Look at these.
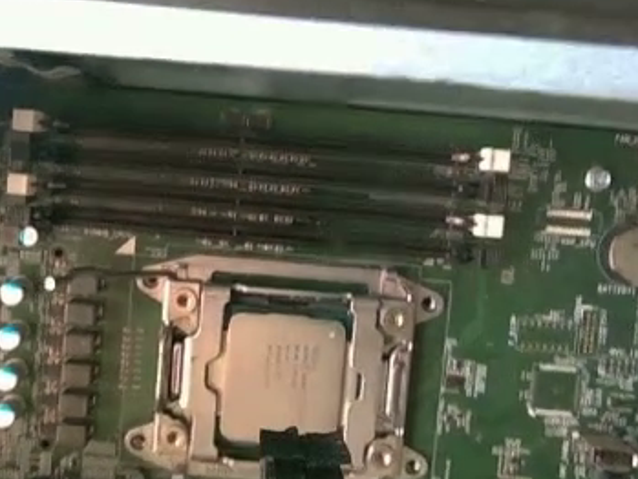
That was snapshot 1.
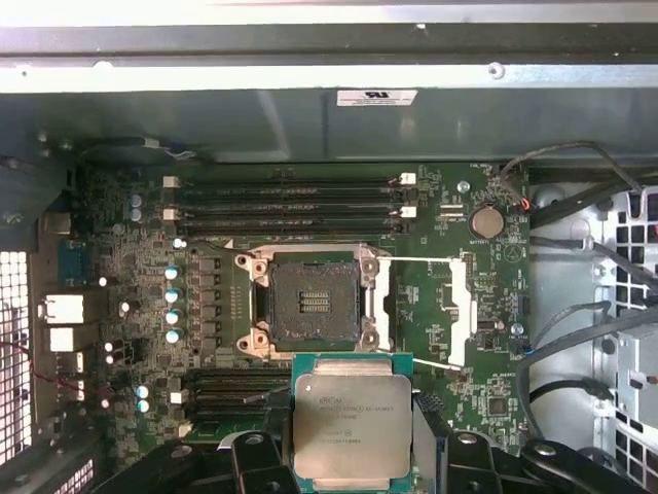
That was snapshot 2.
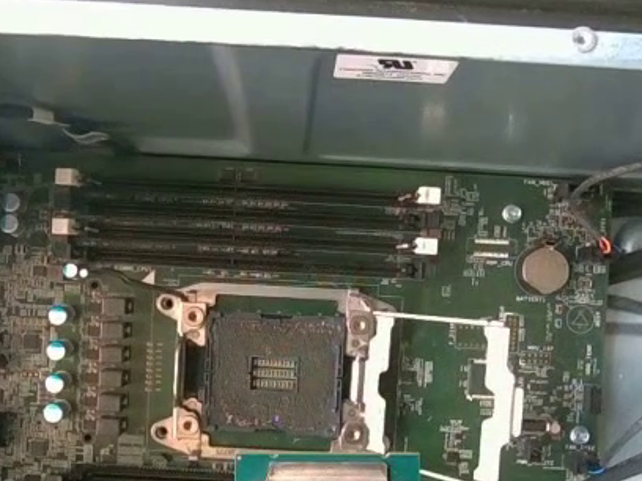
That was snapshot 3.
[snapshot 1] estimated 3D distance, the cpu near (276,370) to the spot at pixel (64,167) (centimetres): 9.9
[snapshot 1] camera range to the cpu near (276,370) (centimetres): 24.6
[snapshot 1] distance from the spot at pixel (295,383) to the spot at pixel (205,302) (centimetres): 4.0
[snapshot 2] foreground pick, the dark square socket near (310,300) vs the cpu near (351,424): cpu
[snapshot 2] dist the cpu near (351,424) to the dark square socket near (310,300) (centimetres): 13.0
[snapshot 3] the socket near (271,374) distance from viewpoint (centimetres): 26.5
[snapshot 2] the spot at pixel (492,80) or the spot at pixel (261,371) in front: spot at pixel (492,80)
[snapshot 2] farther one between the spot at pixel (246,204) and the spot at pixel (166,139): spot at pixel (246,204)
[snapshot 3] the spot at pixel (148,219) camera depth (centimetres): 27.0
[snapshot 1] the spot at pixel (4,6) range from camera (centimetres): 9.1
